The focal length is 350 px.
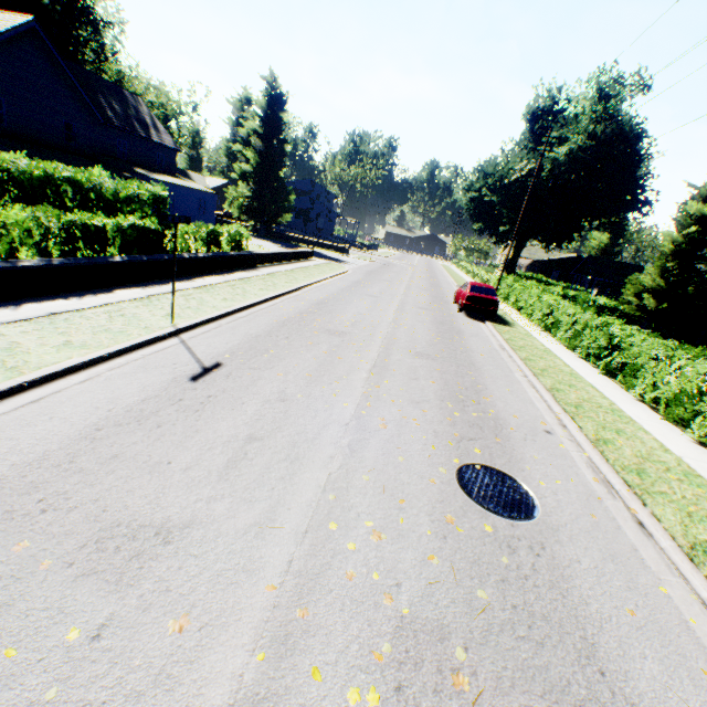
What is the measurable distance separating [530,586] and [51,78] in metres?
38.5

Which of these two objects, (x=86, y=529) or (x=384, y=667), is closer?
(x=384, y=667)

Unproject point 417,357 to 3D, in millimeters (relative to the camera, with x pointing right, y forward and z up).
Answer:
(1798, 10008, -109)

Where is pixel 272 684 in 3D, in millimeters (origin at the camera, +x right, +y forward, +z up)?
(-556, 2420, -2265)

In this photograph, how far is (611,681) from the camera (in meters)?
2.91

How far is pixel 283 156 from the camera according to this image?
3919 cm

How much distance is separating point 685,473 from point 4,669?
934 centimetres

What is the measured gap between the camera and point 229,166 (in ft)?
256

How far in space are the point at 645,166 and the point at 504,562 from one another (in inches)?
2249

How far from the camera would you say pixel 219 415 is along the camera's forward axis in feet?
17.3

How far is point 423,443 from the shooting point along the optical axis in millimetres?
5758

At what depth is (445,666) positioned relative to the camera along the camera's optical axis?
275 cm

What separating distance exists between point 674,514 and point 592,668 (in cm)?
350

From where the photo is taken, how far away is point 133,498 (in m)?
3.59

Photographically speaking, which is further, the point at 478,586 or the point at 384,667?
the point at 478,586

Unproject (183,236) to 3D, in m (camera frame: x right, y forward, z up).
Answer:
(-6.55, 13.65, 4.50)

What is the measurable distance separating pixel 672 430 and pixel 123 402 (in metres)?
11.6

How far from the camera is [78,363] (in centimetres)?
567

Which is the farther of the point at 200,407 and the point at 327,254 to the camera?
the point at 327,254

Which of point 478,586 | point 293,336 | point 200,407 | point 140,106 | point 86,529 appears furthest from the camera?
point 140,106

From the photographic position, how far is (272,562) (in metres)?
3.26

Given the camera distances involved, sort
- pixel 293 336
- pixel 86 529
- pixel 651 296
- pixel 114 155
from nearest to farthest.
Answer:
1. pixel 86 529
2. pixel 293 336
3. pixel 651 296
4. pixel 114 155

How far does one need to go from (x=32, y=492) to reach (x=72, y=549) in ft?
2.99
